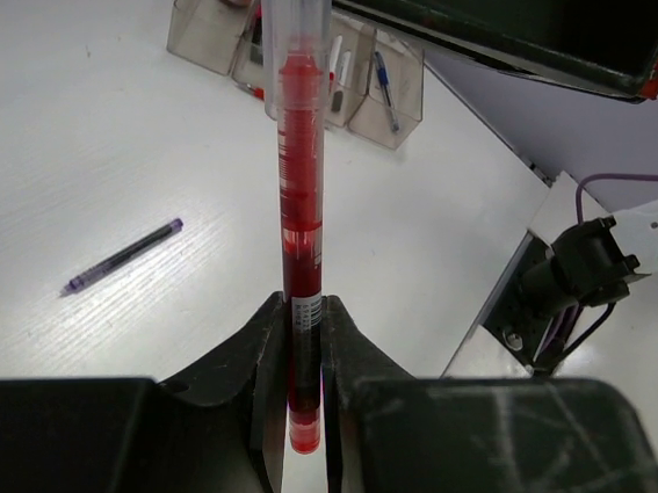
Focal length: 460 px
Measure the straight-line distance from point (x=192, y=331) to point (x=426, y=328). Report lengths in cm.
Around 25.0 centimetres.
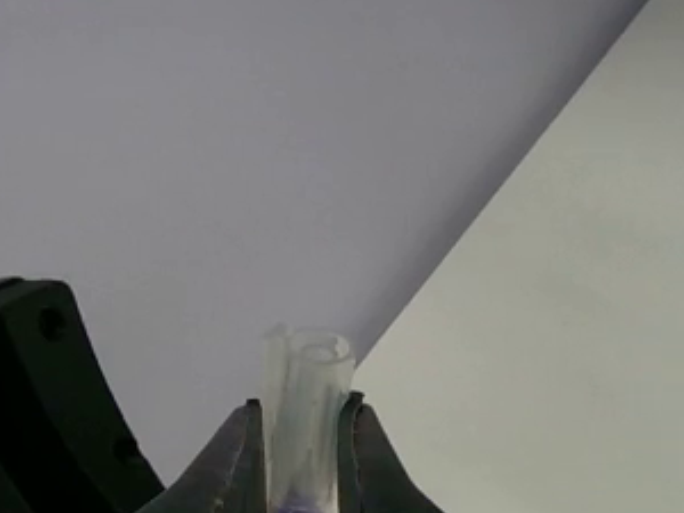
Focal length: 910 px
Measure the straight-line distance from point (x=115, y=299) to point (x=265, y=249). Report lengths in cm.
Around 11.6 centimetres.
